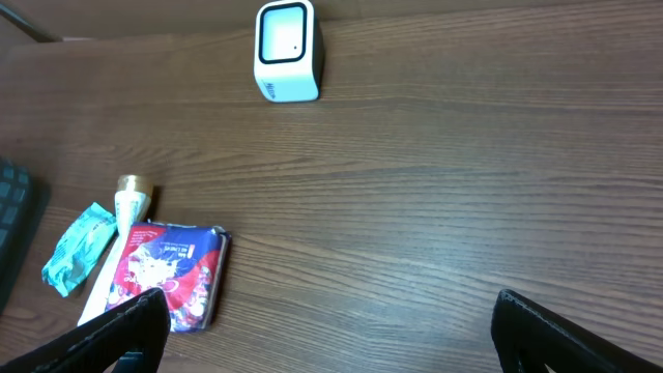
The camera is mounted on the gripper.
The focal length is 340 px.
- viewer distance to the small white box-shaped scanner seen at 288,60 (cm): 47
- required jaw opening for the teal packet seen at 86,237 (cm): 7
